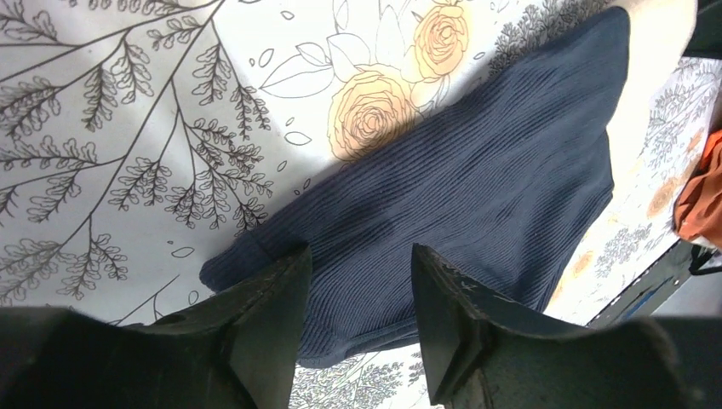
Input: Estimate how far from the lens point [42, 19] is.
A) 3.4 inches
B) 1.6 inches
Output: A) 3.4 inches
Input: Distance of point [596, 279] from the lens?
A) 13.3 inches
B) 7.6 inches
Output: A) 13.3 inches
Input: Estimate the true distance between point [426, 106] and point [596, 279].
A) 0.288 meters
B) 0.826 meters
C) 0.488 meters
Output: A) 0.288 meters
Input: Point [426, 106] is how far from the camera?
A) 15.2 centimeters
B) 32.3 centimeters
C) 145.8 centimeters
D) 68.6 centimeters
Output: A) 15.2 centimeters
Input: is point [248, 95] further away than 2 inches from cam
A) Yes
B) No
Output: A) Yes
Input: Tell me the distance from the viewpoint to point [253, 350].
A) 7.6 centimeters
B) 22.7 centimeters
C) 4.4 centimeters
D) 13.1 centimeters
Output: A) 7.6 centimeters
